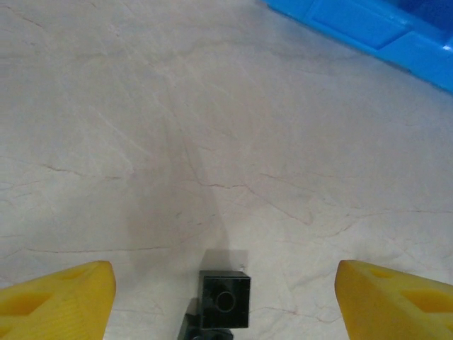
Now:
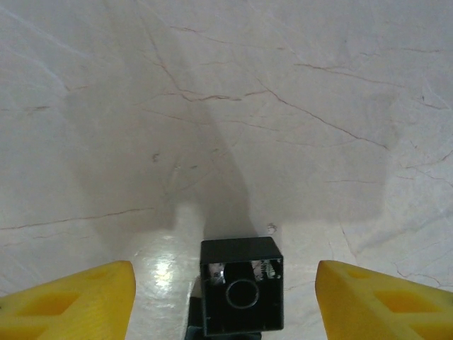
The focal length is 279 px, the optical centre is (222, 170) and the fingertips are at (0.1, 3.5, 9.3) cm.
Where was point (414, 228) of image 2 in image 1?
[324, 275]
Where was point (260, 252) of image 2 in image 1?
[236, 275]
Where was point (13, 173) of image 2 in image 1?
[86, 215]
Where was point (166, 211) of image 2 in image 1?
[178, 250]
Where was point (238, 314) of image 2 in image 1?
[222, 316]
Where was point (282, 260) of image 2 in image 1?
[249, 280]
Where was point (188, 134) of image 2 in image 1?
[199, 204]
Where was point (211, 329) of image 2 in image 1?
[205, 324]
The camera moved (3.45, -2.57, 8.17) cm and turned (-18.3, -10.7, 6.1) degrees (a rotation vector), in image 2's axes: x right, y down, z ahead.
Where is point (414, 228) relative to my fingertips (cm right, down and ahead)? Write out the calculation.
In image 1: (324, 275)
Lens distortion: small
Without the rotation = (324, 275) rotated by (18.3, 10.7, -6.1) degrees = (386, 172)
Parallax in y = 172 − 228 = -56 px
Pixels from centre = 172 − 170 = 2 px
Depth = (focal length × move down − pixels from centre × move ahead) ÷ parallax = (279 × (-2.57) − 2 × 8.17) ÷ (-56) = (-717.03 − 16.34) ÷ (-56) = -733.37 ÷ (-56) = 13.1 cm
Right of the camera = (x − centre x) × depth ÷ focal length = (414 − 222) × 13.1 ÷ 279 = 9.0 cm
Down from the camera = (y − centre y) × depth ÷ focal length = (228 − 170) × 13.1 ÷ 279 = 2.7 cm
Offset = (right, down, depth) − fingertips = (9.0, 2.7, 13.1) − (0.1, 3.5, 9.3) = (8.9, -0.8, 3.8) cm
Between the fingers? no
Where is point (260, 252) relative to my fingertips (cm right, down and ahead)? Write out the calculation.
In image 1: (236, 275)
Lens distortion: small
Without the rotation = (236, 275) rotated by (18.3, 10.7, -6.1) degrees = (293, 178)
Parallax in y = 178 − 252 = -74 px
Pixels from centre = 178 − 170 = 8 px
Depth = (focal length × move down − pixels from centre × move ahead) ÷ parallax = (279 × (-2.57) − 8 × 8.17) ÷ (-74) = (-717.03 − 65.36) ÷ (-74) = -782.39 ÷ (-74) = 10.6 cm
Right of the camera = (x − centre x) × depth ÷ focal length = (260 − 222) × 10.6 ÷ 279 = 1.4 cm
Down from the camera = (y − centre y) × depth ÷ focal length = (252 − 170) × 10.6 ÷ 279 = 3.1 cm
Offset = (right, down, depth) − fingertips = (1.4, 3.1, 10.6) − (0.1, 3.5, 9.3) = (1.3, -0.4, 1.3) cm
Between the fingers? maybe
